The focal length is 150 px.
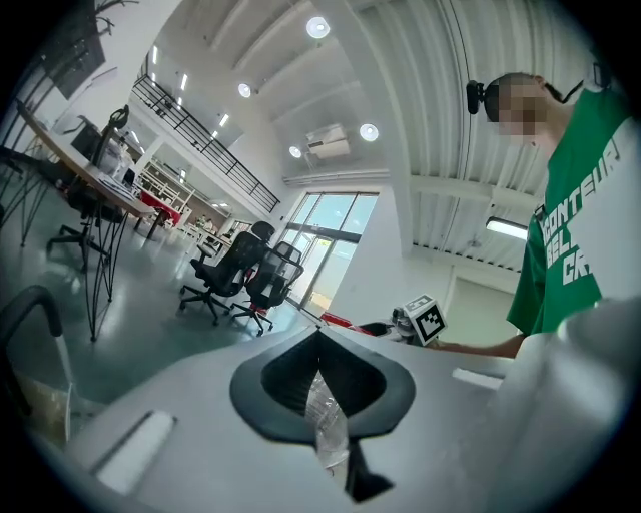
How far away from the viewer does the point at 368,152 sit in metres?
4.491

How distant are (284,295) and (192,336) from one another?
45.24 inches

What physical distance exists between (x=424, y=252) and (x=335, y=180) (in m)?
4.175

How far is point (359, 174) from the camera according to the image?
15.232ft

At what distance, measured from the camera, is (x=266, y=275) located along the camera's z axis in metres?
1.702

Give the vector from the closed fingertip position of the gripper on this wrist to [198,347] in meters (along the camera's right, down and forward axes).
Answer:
(-0.912, 0.647, 0.738)

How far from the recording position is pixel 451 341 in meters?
2.140

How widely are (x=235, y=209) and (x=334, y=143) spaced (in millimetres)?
5146

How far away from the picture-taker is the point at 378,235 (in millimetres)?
3736

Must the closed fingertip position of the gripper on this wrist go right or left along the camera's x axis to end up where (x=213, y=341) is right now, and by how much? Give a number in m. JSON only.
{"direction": "left", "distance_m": 0.906}

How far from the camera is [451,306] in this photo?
2.420m

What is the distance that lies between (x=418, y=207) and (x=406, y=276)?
5.107ft

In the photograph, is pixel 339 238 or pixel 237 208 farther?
pixel 237 208

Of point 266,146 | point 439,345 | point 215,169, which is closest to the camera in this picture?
point 439,345

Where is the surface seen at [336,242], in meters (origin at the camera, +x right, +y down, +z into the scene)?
(0.515, -0.342, 4.742)

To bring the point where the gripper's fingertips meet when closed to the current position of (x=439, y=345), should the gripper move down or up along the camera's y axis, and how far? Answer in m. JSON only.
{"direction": "down", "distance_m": 0.122}

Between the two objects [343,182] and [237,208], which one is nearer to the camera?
[343,182]

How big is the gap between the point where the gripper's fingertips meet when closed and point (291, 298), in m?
4.859

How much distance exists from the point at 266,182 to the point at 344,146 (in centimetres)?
372.7

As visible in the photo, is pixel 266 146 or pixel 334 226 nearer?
pixel 334 226

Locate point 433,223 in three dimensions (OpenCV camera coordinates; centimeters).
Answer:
(192.4, -50.7, 219.8)

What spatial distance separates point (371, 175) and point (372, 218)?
5.234 feet

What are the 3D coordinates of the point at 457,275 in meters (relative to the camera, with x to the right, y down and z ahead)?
(2.812, 0.436, 2.460)

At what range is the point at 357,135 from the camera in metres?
4.090

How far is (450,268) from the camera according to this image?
2.577m

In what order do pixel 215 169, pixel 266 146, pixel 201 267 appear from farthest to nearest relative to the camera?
1. pixel 266 146
2. pixel 215 169
3. pixel 201 267

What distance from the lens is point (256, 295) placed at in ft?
5.386
